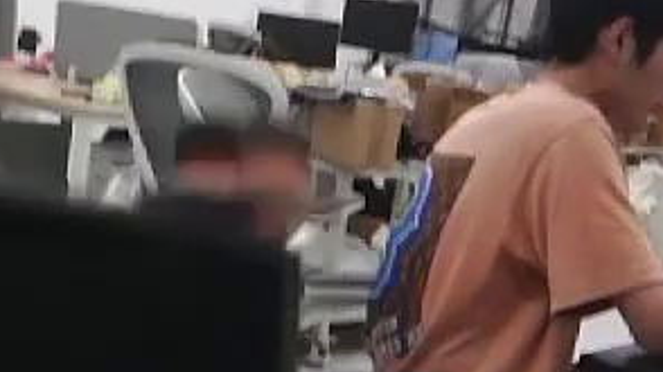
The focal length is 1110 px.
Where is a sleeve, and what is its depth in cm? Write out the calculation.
Location: (591, 246)
Opposite edges: (550, 144), (612, 303)
Size in the image = √((612 - 550)² + (303 - 144)²) = 171 px
Actual size ≈ 20.8 cm
Depth = focal length · actual size / size in the image = 1110 · 20.8 / 171 = 135.0 cm
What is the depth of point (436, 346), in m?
1.51
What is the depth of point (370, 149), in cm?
344.7
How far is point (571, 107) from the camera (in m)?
1.37
